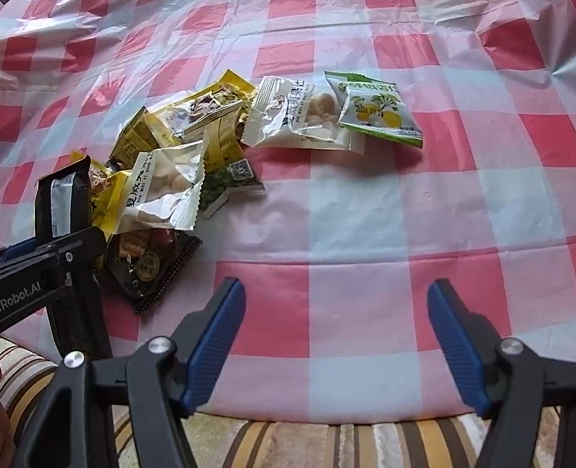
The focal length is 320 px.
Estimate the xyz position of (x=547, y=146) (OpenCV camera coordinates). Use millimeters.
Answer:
(193, -62, 177)

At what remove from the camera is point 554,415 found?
0.111 metres

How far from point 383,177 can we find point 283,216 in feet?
0.225

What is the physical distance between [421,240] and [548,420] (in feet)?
0.444

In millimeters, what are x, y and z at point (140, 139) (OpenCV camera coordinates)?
(-117, -69, 224)

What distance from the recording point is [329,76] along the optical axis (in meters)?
0.217

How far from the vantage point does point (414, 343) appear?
154 millimetres

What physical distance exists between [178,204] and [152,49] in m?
0.281

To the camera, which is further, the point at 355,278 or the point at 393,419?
the point at 355,278

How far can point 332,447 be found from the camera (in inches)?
4.93

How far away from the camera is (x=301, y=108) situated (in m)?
0.208

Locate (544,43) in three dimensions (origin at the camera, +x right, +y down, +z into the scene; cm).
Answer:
(23.1, -17.2, 18.4)

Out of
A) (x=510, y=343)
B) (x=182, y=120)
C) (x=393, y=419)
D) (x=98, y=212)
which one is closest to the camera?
(x=510, y=343)

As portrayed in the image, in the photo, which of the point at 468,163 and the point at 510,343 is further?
the point at 468,163

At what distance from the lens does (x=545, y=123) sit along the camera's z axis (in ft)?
0.606

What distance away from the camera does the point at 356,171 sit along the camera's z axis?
0.661ft

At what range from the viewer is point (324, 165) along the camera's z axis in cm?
20.8

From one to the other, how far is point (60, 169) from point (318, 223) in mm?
174

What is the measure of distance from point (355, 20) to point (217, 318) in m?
0.313

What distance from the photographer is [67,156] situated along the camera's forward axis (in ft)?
0.910

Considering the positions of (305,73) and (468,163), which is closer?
(468,163)

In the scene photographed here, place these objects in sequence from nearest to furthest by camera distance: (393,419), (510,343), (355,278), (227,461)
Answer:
(510,343) < (227,461) < (393,419) < (355,278)

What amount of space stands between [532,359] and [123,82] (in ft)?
1.357
